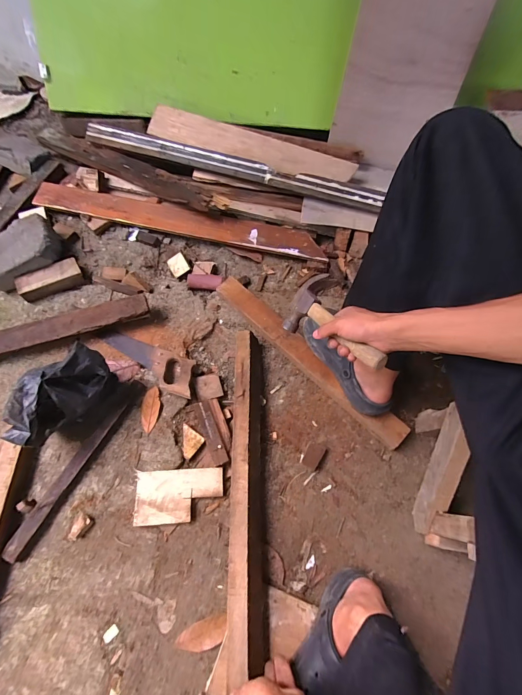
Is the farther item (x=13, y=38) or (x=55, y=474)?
(x=13, y=38)

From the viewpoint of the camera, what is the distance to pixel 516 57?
1014 millimetres

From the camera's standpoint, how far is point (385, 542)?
674mm

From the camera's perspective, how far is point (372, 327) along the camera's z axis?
45.7cm

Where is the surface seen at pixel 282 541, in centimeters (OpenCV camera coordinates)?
(4.4, 39.4, 66.1)

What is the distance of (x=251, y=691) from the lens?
448 millimetres

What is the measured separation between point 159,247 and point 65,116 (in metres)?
0.582

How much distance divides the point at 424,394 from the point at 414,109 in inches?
32.93

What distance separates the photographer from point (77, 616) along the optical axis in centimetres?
59.5

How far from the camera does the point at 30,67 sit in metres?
1.160

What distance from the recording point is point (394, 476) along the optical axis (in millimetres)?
715

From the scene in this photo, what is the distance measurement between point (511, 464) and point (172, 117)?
1.135 metres

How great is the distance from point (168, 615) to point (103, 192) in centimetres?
107.2

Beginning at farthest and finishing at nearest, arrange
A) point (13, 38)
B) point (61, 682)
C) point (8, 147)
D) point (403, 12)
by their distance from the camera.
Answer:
1. point (13, 38)
2. point (8, 147)
3. point (403, 12)
4. point (61, 682)

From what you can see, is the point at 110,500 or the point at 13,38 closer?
the point at 110,500

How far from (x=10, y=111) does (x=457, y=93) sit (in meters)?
1.456

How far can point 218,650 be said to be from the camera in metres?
0.583

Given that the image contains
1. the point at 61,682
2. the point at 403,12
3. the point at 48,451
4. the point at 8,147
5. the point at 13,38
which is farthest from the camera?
the point at 13,38

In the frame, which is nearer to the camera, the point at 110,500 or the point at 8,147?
the point at 110,500

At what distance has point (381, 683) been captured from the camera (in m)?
0.424

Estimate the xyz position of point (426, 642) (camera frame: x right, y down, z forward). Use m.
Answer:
(0.309, 0.551, 0.609)

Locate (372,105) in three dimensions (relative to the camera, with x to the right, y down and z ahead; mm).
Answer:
(325, -707, 950)

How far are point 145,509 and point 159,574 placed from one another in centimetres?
12.0
